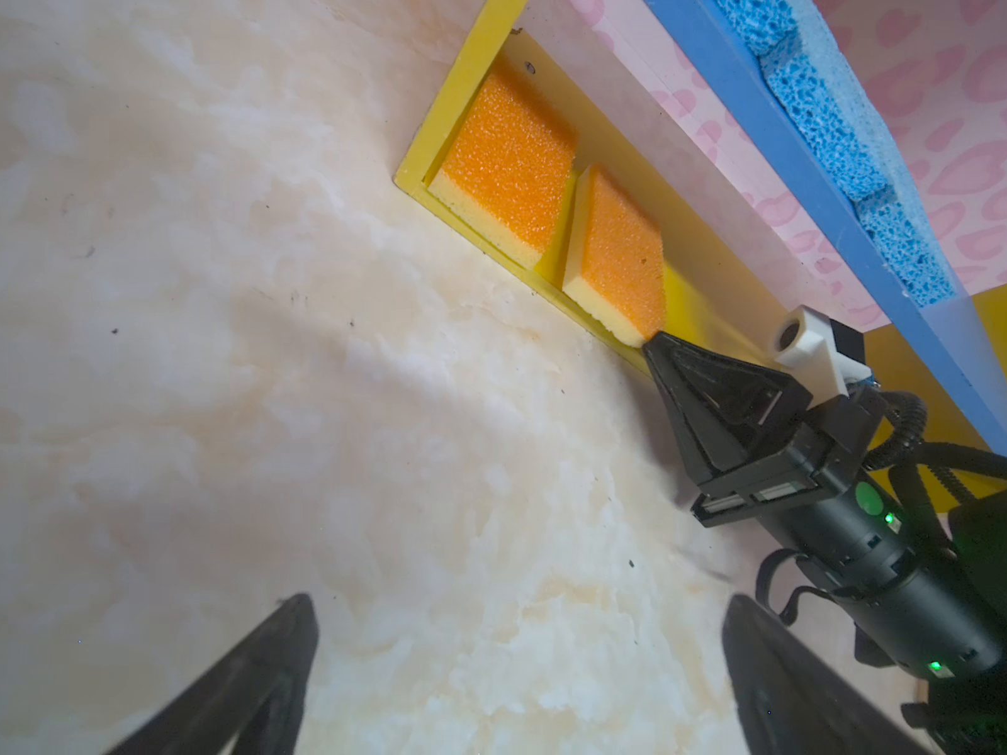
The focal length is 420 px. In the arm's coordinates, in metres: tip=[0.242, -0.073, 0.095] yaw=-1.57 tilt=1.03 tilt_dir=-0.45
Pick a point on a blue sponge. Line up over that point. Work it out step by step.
Blue sponge: at (810, 80)
Spot straight below the gripper: (373, 605)
Offset right in the image ≈ 0.084 m
Offset up in the image ≈ 0.163 m
Image right, in the arm's axes = (cos(yaw), sin(yaw)) = (cos(-1.57), sin(-1.57)) = (0.001, -1.000)
Image up, in the arm's axes = (-sin(yaw), cos(yaw)) = (1.000, 0.001)
Move = offset right * image right + offset up * image up = 0.084 * (0.001, -1.000) + 0.163 * (1.000, 0.001) = (0.163, -0.084) m
New position = tip + move = (0.242, -0.073) + (0.163, -0.084) = (0.405, -0.157) m
Length of the move = sqrt(0.163^2 + (-0.084)^2) = 0.183 m
Lined up already (within 0.02 m)? 0.183 >= 0.02, so no
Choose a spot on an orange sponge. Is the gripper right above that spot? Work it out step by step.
Orange sponge: at (500, 182)
Spot straight below the gripper: (373, 605)
Offset right in the image ≈ 0.031 m
Offset up in the image ≈ 0.190 m
Image right, in the arm's axes = (cos(yaw), sin(yaw)) = (cos(-1.57), sin(-1.57)) = (0.001, -1.000)
Image up, in the arm's axes = (-sin(yaw), cos(yaw)) = (1.000, 0.001)
Move = offset right * image right + offset up * image up = 0.031 * (0.001, -1.000) + 0.190 * (1.000, 0.001) = (0.190, -0.031) m
New position = tip + move = (0.242, -0.073) + (0.190, -0.031) = (0.432, -0.104) m
Length of the move = sqrt(0.190^2 + (-0.031)^2) = 0.193 m
Lined up (within 0.02 m)? 0.193 >= 0.02, so no
